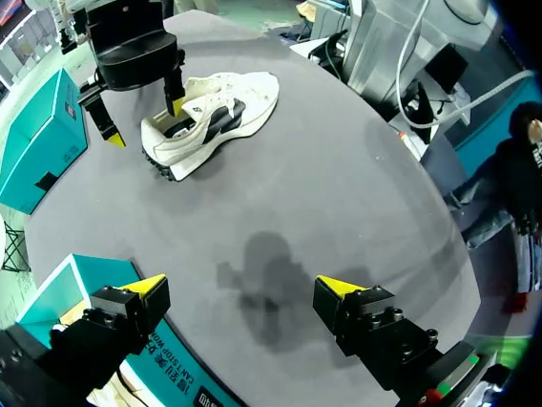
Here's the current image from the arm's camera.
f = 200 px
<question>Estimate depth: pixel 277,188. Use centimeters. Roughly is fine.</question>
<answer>about 34 cm</answer>
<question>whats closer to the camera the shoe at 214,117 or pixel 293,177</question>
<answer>the shoe at 214,117</answer>
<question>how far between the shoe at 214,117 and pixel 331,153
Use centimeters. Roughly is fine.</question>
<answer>about 23 cm</answer>
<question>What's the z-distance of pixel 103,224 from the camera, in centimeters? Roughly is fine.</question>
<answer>about 28 cm</answer>
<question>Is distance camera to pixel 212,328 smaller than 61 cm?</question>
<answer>yes</answer>
